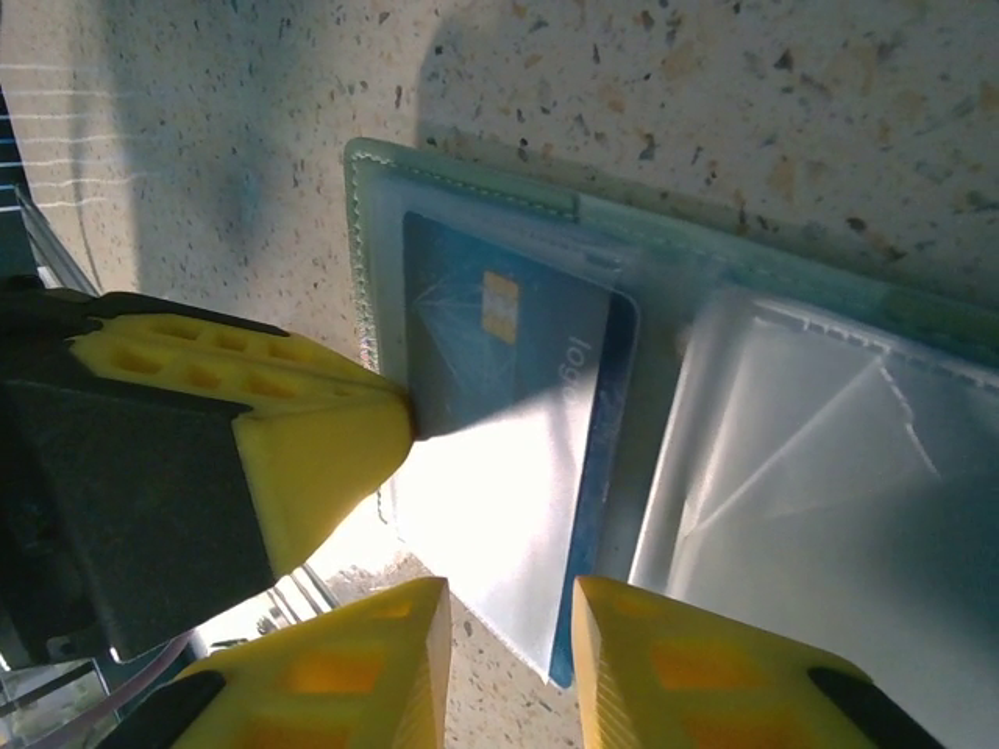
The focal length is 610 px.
The estimated depth of the blue credit card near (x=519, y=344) from the camera is 4 inches.
